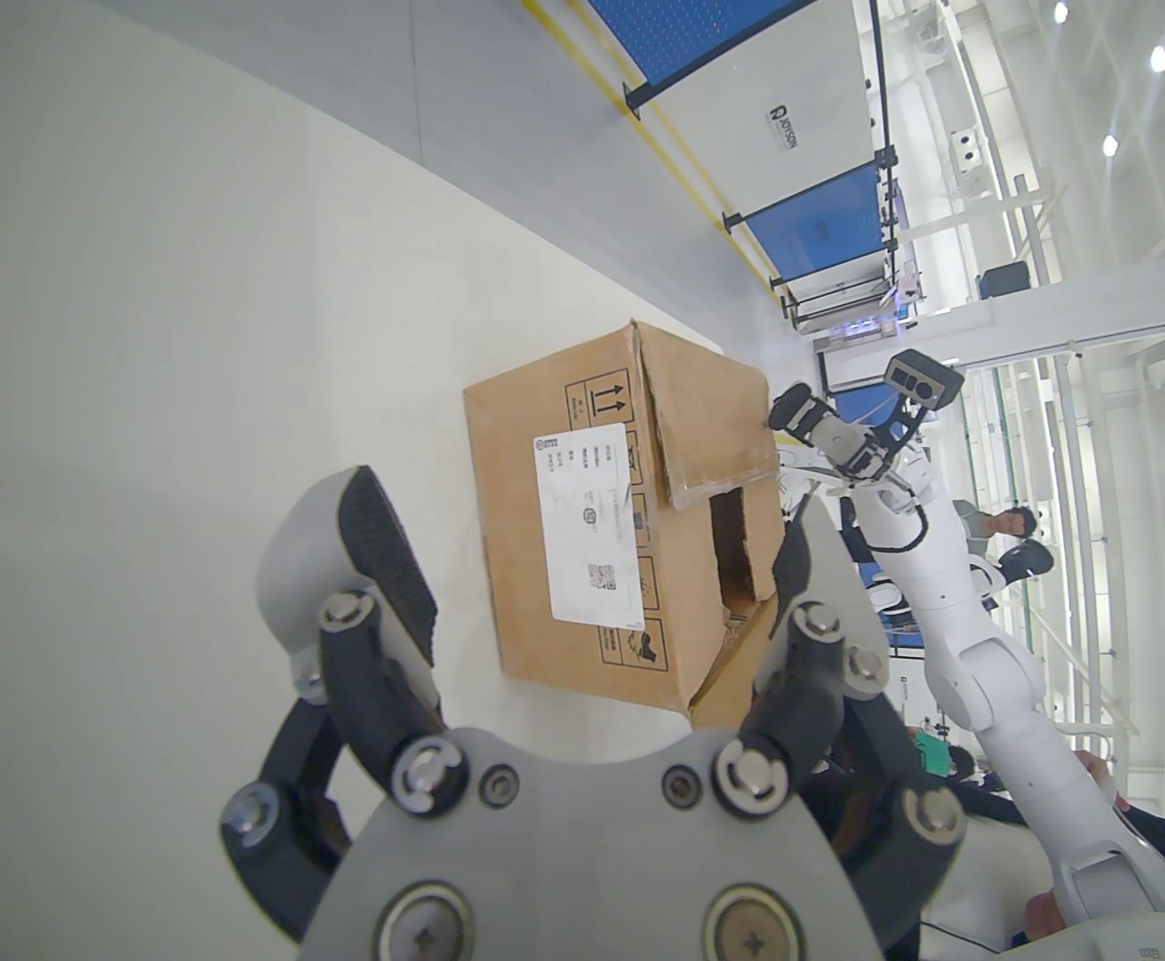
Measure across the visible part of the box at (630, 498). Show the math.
Actual span ~ 23.4 cm
Endpoints: (608, 335), (658, 706)
Span in the image = sqrt((658 - 608)**2 + (706 - 335)**2) = 374 px
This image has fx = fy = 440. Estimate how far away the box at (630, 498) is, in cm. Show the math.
Distance = focal length * actual span / span in the image = 440 * 23.4 / 374 = 27.5 cm
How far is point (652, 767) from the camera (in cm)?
6.1
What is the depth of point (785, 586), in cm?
9.7
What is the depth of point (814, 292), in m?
4.57
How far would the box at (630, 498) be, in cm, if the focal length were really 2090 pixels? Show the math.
Distance = focal length * actual span / span in the image = 2090 * 23.4 / 374 = 130.8 cm
